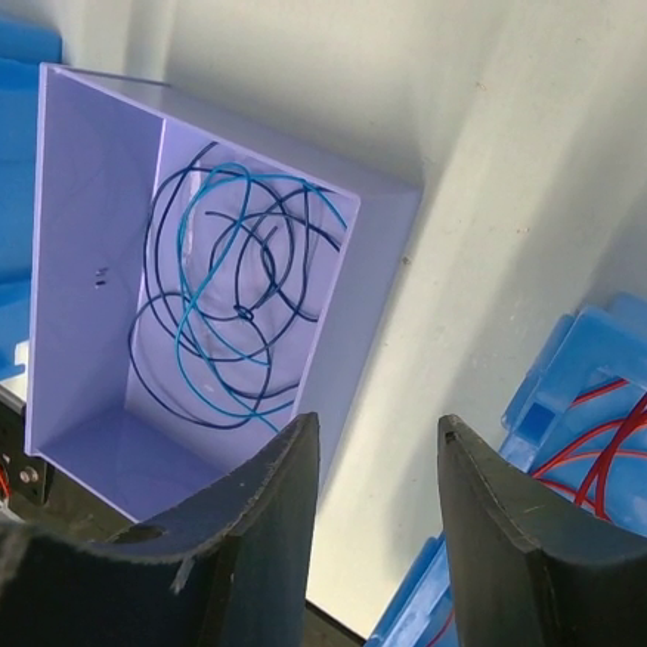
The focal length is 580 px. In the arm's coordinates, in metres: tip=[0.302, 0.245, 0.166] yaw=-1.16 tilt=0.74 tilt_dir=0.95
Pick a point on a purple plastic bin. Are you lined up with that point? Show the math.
Purple plastic bin: pixel (114, 133)
Going straight down, the gripper lands at: (511, 317)
Offset right in the image ~ -0.204 m
Offset up in the image ~ 0.090 m
Image right, in the arm's axes = (cos(yaw), sin(yaw)) = (cos(-1.16), sin(-1.16)) = (0.399, -0.917)
Image up, in the arm's axes = (-sin(yaw), cos(yaw)) = (0.917, 0.399)
Move = offset right * image right + offset up * image up = -0.204 * (0.399, -0.917) + 0.090 * (0.917, 0.399) = (0.001, 0.223) m
Target = tip + move = (0.302, 0.245) + (0.001, 0.223) = (0.303, 0.468) m
Length of the move = sqrt(0.001**2 + 0.223**2) = 0.223 m
Lined up (within 0.02 m)? 0.223 >= 0.02, so no
